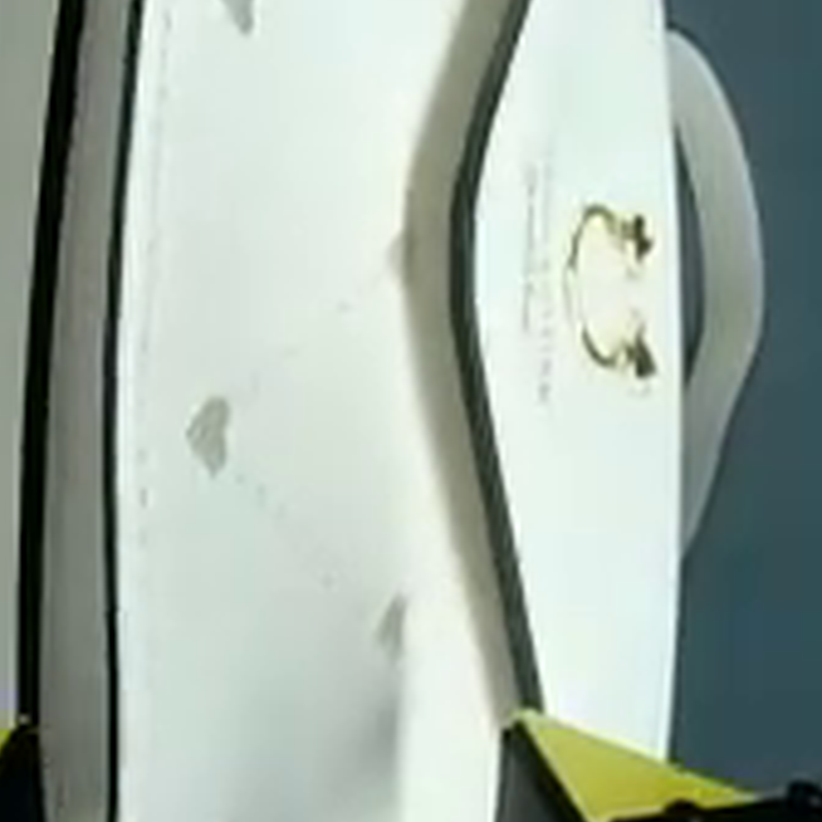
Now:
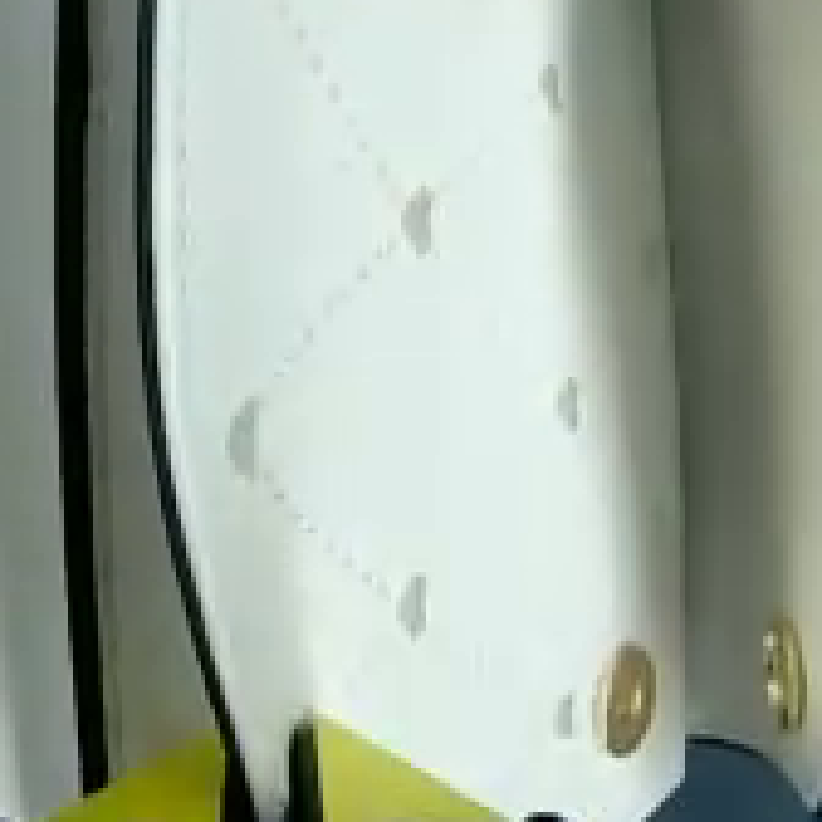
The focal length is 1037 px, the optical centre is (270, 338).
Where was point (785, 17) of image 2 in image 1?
moved
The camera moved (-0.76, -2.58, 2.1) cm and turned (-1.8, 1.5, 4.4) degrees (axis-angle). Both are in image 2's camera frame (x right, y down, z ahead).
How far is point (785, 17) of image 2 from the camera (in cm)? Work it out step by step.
Same point in image 1: it moved, so can't triangulate
Estimated depth ≈ 13.5 cm
